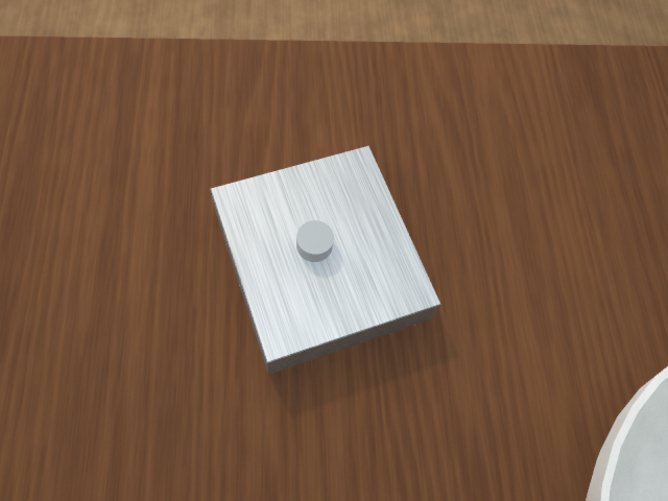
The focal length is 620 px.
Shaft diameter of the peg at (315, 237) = 1.9 cm
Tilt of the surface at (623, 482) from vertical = 49 deg
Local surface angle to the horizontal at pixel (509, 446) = 0 deg
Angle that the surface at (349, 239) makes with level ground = 0 deg
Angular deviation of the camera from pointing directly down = 25 deg
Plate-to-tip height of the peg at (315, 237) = 1.0 cm
